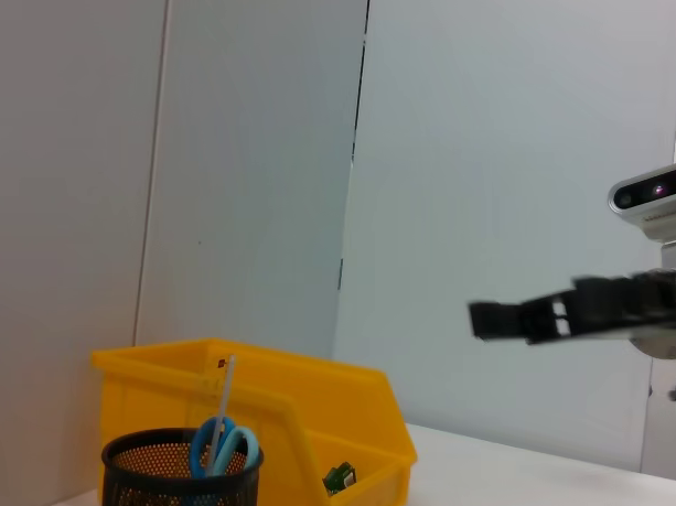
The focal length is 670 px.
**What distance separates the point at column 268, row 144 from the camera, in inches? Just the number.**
29.1

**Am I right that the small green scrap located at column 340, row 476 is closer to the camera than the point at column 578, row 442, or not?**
Yes

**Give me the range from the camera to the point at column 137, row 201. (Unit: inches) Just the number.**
22.3

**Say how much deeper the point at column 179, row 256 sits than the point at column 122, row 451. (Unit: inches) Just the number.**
10.0

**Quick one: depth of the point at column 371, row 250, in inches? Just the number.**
36.1

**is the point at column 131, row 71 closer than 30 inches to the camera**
Yes

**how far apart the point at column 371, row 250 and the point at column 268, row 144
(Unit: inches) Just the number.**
9.6

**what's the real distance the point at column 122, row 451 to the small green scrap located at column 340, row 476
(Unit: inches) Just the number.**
8.1

